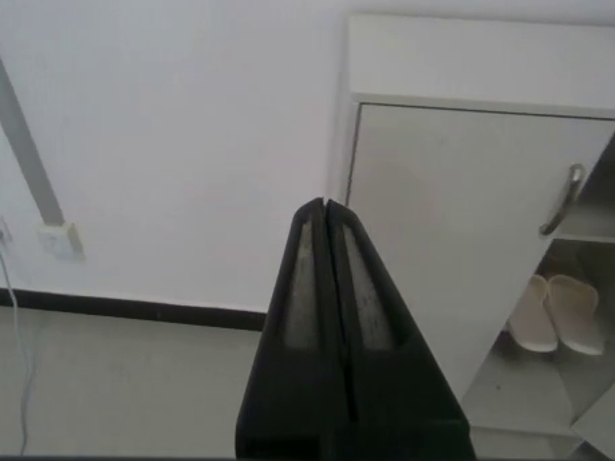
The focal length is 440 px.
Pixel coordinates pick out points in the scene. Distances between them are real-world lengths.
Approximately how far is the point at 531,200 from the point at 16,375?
991 mm

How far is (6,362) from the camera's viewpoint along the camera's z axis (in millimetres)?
896

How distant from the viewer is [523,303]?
678mm

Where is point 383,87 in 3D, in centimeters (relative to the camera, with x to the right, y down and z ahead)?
(6.4, -12.0, 37.2)

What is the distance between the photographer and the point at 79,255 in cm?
86.6

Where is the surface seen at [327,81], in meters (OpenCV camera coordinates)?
(0.028, -0.209, 0.615)

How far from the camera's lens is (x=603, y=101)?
0.378 meters

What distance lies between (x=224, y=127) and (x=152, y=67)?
0.432ft

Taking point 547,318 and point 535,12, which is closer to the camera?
point 535,12

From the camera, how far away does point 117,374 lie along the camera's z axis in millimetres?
890

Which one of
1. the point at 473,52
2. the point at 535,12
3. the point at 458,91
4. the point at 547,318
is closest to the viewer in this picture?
the point at 458,91

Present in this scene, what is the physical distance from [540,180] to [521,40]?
0.180 m

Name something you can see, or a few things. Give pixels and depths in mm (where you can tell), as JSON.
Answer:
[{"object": "grey strip", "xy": [3, 101], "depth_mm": 648}, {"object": "door", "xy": [450, 241], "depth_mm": 468}, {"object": "cabinet", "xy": [505, 67], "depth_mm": 423}, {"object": "cable", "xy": [15, 311]}]

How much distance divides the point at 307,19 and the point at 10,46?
42.6cm

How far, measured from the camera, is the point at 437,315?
0.552 meters

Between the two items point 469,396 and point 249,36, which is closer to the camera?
point 249,36

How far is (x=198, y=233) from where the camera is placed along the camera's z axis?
81.2 cm

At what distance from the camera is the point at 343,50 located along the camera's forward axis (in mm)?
545
